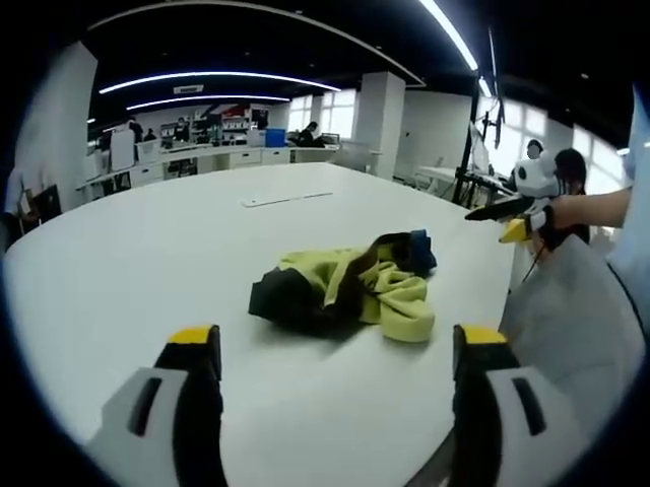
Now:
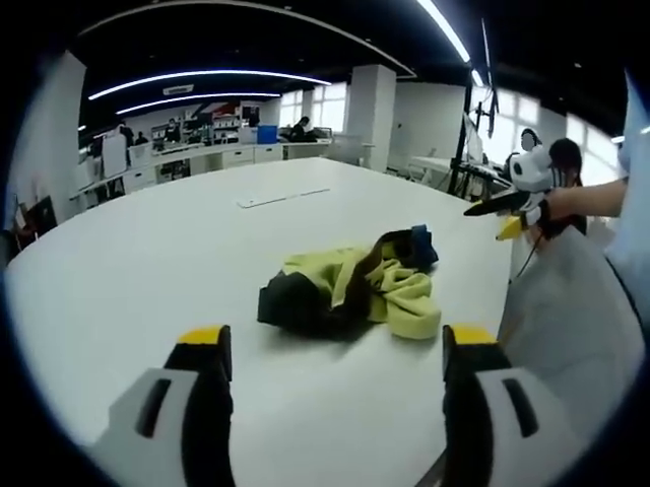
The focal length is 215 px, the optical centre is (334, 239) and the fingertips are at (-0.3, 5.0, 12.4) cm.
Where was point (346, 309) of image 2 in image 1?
[337, 308]
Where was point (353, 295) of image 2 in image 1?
[346, 294]
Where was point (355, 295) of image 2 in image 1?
[348, 294]
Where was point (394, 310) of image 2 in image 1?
[387, 312]
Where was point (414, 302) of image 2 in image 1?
[408, 305]
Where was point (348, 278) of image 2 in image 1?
[341, 276]
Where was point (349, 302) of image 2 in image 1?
[341, 301]
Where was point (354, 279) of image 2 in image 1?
[347, 278]
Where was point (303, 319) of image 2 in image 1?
[296, 315]
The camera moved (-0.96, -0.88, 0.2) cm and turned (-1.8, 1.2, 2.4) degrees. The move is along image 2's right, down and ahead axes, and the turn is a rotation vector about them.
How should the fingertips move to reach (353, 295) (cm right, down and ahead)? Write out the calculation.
Same point in image 1: (346, 294)
Lens distortion: small
With the camera's turn undone = (346, 294) rotated by (1.8, -1.2, -2.4) degrees = (344, 286)
Shift in x = 344 − 353 = -9 px, too small to triangulate
Depth by eye ≈ 21.7 cm
Right of the camera ≈ 2.0 cm
Down from the camera ≈ 5.8 cm
From the fingertips = (right, down, depth) − fingertips = (2.0, 5.8, 21.7) − (-0.3, 5.0, 12.4) = (2.3, 0.8, 9.3) cm
Between the fingers? no
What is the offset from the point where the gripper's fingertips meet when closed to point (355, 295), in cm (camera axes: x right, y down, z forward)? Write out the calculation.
Same point in image 1: (348, 294)
Lens distortion: small
With the camera's turn undone = (348, 294) rotated by (1.8, -1.2, -2.4) degrees = (346, 286)
Shift in x = 346 − 355 = -9 px, too small to triangulate
Depth by eye ≈ 21.9 cm
Right of the camera ≈ 2.3 cm
Down from the camera ≈ 5.9 cm
From the fingertips = (right, down, depth) − fingertips = (2.3, 5.9, 21.9) − (-0.3, 5.0, 12.4) = (2.6, 0.9, 9.5) cm
Between the fingers? no
